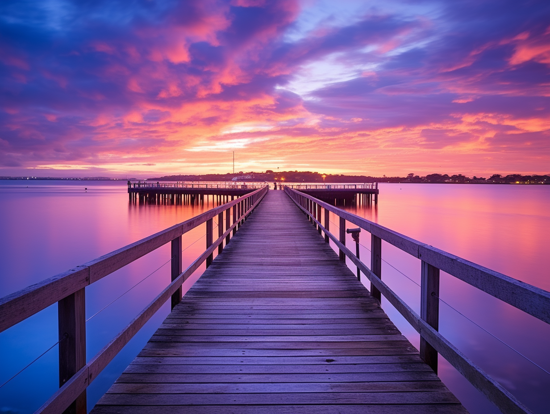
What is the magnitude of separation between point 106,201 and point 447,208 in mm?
53245

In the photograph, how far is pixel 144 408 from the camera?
2.07 m

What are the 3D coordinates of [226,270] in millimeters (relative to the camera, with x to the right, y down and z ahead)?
(-812, 1059, 5605)

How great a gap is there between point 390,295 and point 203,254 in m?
2.70

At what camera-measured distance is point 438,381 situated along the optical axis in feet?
7.76

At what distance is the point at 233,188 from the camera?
5303 centimetres

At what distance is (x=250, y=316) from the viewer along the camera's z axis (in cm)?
360

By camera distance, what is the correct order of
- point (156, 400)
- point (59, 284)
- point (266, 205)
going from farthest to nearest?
point (266, 205) > point (156, 400) > point (59, 284)

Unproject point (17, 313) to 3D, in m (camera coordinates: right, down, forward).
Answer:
(-1.08, 0.45, 1.40)

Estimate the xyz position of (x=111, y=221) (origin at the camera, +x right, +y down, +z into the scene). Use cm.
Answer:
(-1538, 133, 3150)

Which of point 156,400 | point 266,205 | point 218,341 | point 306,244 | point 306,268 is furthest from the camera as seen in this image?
point 266,205

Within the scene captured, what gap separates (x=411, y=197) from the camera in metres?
76.2

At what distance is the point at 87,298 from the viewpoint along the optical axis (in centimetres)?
1204

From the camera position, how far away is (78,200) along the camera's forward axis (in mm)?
59812

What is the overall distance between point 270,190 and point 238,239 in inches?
1598

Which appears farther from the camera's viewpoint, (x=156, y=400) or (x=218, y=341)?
(x=218, y=341)

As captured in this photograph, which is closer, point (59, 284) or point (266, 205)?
point (59, 284)

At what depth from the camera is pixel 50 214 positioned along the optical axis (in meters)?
35.8

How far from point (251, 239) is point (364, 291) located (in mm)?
4685

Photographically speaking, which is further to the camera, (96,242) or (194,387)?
(96,242)

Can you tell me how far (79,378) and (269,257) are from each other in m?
4.98

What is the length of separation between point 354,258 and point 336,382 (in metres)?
2.27

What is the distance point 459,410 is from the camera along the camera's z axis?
206 cm
